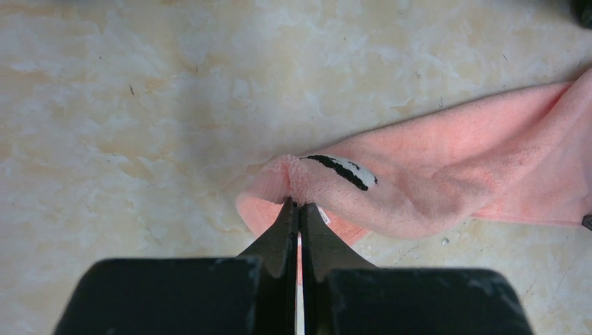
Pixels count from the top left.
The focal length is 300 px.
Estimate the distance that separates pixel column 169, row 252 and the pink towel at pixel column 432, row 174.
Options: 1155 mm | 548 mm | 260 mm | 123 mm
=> 260 mm
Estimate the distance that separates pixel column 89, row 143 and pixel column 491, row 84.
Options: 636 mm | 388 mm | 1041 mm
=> 388 mm
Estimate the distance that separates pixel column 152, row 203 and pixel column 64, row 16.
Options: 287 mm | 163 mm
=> 163 mm
